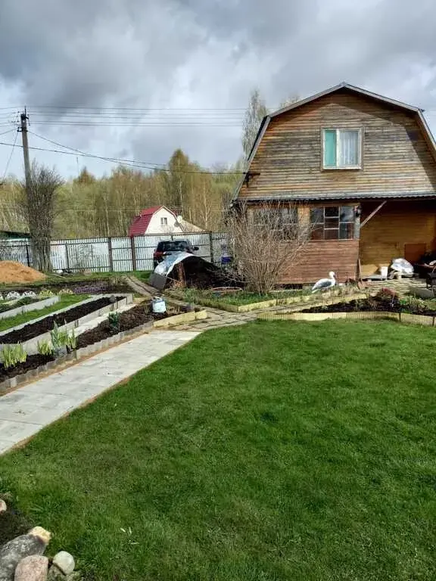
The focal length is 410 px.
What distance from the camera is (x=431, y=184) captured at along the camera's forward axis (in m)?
13.7

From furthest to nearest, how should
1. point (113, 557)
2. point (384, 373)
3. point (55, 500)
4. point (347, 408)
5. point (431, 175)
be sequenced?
point (431, 175) > point (384, 373) > point (347, 408) > point (55, 500) > point (113, 557)

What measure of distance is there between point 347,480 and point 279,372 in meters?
2.27

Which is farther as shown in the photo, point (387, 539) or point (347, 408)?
point (347, 408)

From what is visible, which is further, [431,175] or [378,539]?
[431,175]

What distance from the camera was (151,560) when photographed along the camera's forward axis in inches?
91.4

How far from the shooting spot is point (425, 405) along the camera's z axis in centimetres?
411

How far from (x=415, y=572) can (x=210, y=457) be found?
1.60 m

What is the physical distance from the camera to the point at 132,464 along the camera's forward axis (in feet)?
10.7

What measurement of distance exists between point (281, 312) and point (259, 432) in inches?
210

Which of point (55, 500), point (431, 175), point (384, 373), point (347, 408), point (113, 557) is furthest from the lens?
point (431, 175)

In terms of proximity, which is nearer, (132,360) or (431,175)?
(132,360)

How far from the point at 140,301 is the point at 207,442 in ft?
26.4

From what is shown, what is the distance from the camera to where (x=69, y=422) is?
4.03m

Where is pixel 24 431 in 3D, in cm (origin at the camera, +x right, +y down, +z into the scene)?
(-183, 133, 390)

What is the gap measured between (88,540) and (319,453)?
1.81 m

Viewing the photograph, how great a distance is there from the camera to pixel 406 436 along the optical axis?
3.54 metres

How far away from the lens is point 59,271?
21.5 m

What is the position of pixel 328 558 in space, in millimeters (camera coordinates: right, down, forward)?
(610, 1487, 2289)

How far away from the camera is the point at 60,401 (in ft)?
15.2

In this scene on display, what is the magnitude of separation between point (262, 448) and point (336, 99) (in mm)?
13468

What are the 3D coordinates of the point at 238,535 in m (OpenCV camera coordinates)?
(0.13, 1.47, 2.48)

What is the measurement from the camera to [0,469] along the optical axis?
10.4 ft
